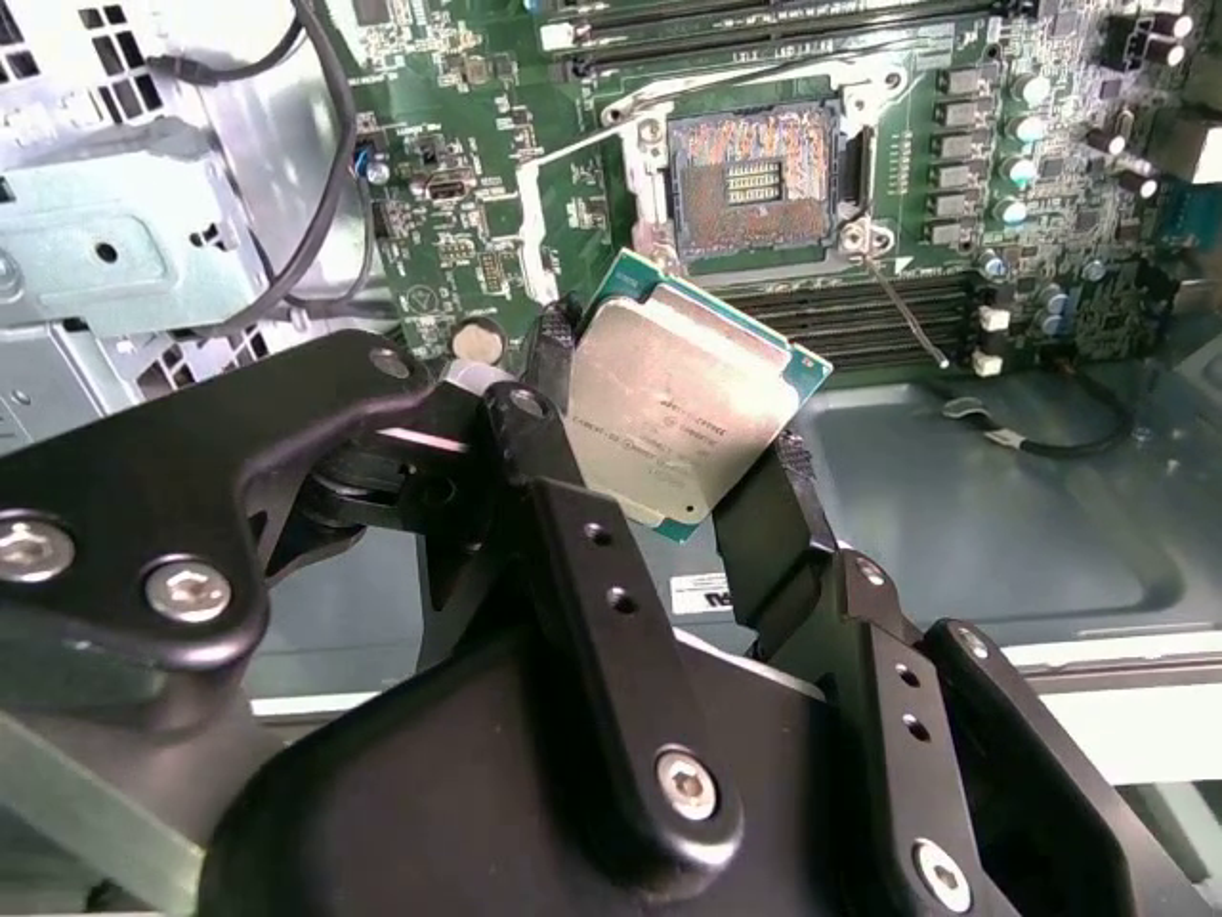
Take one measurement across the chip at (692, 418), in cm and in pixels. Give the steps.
Physical span ≈ 4.2 cm
Endpoints: (573, 352), (759, 455)
Span in pixels = √((759 - 573)² + (455 - 352)²) = 213 px
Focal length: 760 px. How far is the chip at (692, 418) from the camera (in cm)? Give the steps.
Depth = focal length · physical span / span in pixels = 760 · 4.2 / 213 = 15.0 cm
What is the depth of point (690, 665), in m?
0.086
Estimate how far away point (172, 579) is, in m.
0.062
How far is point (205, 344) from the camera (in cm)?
27.9
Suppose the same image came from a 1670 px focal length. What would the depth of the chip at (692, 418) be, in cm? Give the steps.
Depth = focal length · physical span / span in pixels = 1670 · 4.2 / 213 = 32.9 cm
